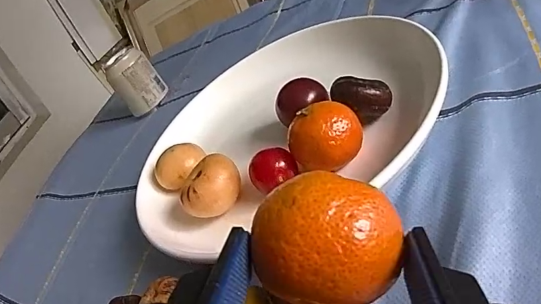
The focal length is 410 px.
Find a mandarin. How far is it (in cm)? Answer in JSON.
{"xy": [327, 240], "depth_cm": 10.5}
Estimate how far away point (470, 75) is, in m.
0.28
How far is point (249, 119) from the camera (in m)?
0.37
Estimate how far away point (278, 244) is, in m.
0.11
